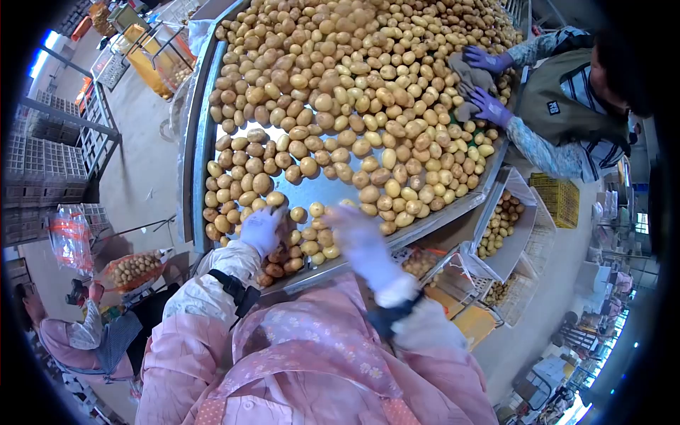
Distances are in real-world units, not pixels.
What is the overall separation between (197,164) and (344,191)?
1.332 ft

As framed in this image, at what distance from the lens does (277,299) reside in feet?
1.79

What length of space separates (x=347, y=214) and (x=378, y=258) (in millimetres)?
106

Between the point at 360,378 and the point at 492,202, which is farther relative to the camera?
the point at 492,202

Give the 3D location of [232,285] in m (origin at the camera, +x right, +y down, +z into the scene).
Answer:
(-0.182, 0.138, 0.347)

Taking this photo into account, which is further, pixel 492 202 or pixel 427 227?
pixel 492 202

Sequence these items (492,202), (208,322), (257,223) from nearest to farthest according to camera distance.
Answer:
(208,322) → (257,223) → (492,202)

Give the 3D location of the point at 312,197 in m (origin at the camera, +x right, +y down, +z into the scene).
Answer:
(-0.052, -0.030, 0.556)

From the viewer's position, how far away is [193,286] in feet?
0.97

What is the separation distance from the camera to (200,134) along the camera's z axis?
1.599ft

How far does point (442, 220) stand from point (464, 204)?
0.262 ft

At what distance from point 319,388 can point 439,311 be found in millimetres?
255

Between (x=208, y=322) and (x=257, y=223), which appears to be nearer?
(x=208, y=322)

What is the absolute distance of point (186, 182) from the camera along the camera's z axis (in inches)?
18.58

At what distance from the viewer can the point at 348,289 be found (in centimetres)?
62.2

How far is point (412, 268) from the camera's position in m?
0.94

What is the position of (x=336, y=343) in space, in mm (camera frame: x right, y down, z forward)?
(5, 202, 284)

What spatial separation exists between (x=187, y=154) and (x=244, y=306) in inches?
16.11

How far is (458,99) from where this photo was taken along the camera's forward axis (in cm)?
49.5

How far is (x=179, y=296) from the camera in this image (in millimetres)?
270

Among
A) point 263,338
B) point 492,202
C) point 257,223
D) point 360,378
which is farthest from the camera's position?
point 492,202

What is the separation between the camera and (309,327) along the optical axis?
0.34 m

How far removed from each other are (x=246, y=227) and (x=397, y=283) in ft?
1.09
